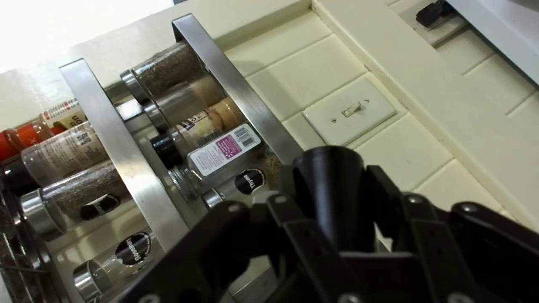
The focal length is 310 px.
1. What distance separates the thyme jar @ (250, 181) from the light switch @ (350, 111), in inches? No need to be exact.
7 in
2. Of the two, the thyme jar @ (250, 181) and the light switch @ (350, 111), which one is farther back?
the light switch
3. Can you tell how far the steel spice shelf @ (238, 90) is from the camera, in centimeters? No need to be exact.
31 cm
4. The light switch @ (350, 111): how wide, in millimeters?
71 mm
